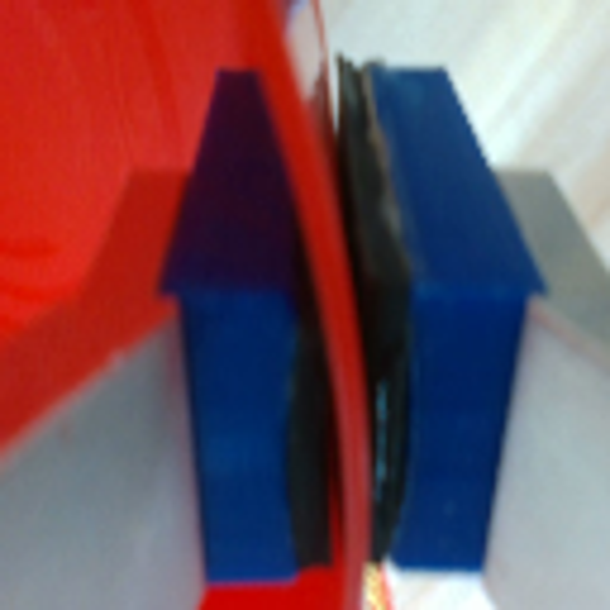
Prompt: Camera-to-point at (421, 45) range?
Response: 34.8 cm

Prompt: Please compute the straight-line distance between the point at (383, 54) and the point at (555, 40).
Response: 10.8 cm

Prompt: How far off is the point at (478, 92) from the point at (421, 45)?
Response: 4.5 cm

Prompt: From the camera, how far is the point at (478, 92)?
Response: 36.4 cm

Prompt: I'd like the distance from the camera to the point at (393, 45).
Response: 34.5 cm

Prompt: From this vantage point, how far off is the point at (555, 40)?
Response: 36.1 cm

